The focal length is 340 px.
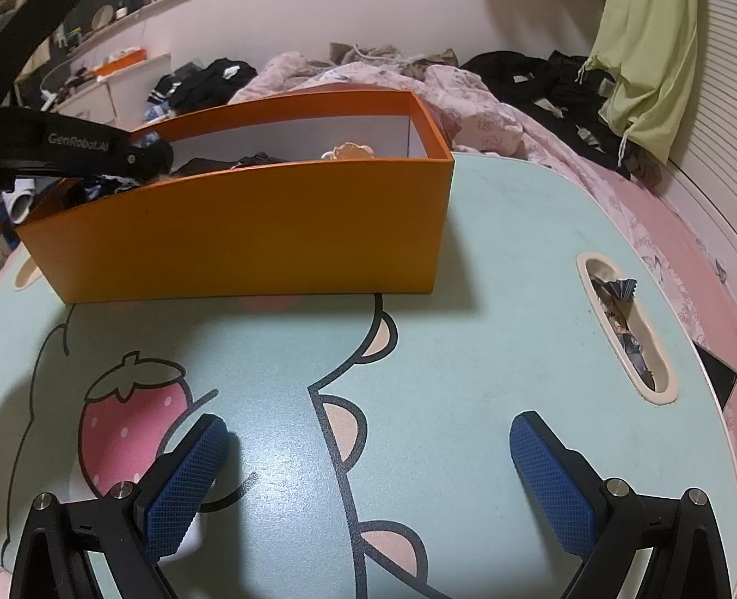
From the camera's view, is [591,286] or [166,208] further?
[591,286]

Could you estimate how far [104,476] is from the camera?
107 mm

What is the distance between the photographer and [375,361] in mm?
159

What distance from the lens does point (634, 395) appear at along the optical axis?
0.143 meters

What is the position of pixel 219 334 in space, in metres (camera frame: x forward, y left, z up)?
(0.169, 0.080, -0.018)

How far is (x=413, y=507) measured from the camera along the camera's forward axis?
11.3cm

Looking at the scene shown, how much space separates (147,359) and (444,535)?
170 millimetres

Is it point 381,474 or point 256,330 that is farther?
point 256,330

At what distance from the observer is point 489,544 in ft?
0.330

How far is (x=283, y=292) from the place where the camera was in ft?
0.621

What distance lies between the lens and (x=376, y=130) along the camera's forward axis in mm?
240

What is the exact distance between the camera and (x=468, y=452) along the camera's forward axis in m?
0.129

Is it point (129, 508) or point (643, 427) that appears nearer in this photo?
point (129, 508)

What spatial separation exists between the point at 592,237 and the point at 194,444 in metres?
0.305

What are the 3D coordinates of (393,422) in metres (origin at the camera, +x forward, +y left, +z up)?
(0.138, -0.011, -0.053)

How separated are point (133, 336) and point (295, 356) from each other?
105mm

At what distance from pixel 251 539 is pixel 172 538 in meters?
0.048

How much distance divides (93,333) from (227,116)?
7.41 inches

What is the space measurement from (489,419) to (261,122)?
0.837 ft

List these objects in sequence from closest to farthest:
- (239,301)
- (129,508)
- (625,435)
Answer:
(129,508) → (625,435) → (239,301)

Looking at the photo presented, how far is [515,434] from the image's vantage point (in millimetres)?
120

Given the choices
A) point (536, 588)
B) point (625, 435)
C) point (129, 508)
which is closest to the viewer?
point (129, 508)

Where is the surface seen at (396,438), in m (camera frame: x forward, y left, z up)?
(0.133, -0.012, -0.058)
